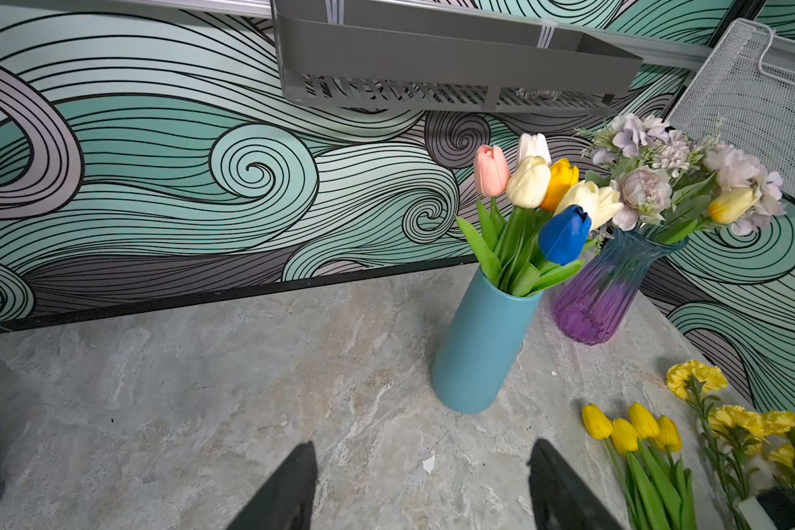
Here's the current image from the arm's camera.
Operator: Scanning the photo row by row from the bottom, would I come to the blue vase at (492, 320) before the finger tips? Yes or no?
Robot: no
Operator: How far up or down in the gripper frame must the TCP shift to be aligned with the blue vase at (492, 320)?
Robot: down 11.6 centimetres
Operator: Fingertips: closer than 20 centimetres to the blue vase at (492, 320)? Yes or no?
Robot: no
